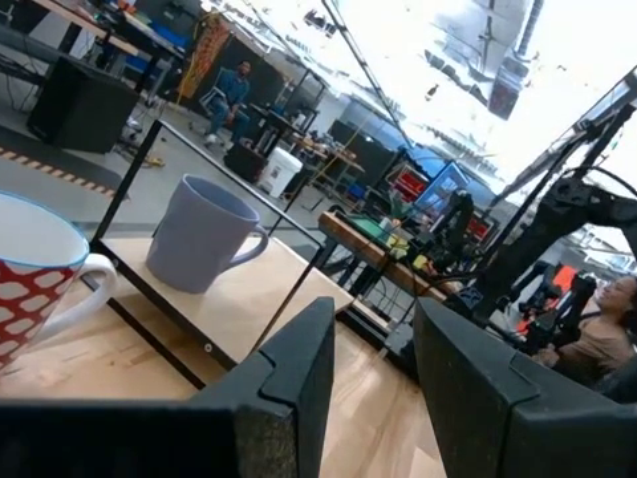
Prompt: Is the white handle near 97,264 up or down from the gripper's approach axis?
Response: In the tool frame, the vertical direction toward the white handle near 97,264 is down.

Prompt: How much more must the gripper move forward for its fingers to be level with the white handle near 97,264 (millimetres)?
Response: The fingertips would draw even with the white handle near 97,264 after a forward move of 172 millimetres.

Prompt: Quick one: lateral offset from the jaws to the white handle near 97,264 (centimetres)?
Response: For the fingers to line up with the white handle near 97,264, the hand should shift 18 centimetres to the left.

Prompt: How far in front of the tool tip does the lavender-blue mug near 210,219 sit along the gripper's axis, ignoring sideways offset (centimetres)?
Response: The forward offset of the lavender-blue mug near 210,219 from the gripper's fingertips along the gripper's axis is 28 centimetres.

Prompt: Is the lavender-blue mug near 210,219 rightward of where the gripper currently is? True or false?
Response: False.

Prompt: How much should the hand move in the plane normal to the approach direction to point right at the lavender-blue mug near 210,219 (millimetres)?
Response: The sideways and vertical offset from the gripper's axis to the lavender-blue mug near 210,219 is 132 millimetres to the left and 60 millimetres down.

